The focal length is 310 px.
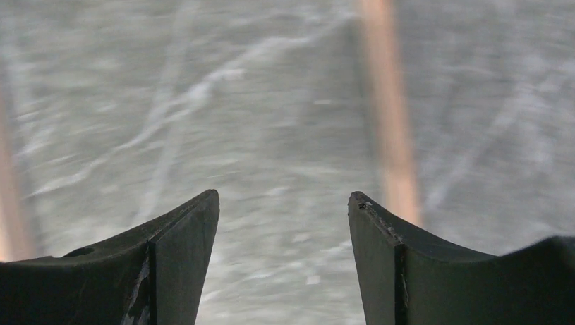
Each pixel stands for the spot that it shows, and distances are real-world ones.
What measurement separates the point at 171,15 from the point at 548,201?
1.214ft

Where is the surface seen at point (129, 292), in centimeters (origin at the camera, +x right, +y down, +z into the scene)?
(-3.6, 3.0, 7.1)

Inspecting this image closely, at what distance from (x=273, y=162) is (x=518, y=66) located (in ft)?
0.765

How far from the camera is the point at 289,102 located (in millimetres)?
257

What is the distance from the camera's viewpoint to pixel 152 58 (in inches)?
9.89

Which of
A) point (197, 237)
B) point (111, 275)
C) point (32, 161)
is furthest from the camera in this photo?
point (32, 161)

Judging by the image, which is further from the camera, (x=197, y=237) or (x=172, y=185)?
(x=172, y=185)

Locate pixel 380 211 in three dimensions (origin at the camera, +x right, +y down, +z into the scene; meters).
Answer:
(0.034, 0.018, 0.110)

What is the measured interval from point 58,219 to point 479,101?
1.223 feet

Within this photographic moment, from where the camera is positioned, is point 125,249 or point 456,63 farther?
point 456,63

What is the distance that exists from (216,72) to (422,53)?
17.6 cm

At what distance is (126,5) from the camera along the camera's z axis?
0.813 ft

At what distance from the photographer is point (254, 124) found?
0.845ft

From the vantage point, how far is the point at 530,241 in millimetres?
273

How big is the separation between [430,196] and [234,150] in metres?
0.176

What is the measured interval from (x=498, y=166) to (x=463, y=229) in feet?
0.214

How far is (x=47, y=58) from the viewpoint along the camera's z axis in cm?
24.8

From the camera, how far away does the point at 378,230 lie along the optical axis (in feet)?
0.314

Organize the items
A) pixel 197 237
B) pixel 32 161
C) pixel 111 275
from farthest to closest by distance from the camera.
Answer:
pixel 32 161
pixel 197 237
pixel 111 275

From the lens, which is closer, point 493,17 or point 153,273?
point 153,273

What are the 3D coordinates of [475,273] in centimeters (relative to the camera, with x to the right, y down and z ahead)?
(2.8, 1.7, 4.5)

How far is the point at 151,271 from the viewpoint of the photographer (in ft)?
0.268

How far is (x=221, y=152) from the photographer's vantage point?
25.8 centimetres
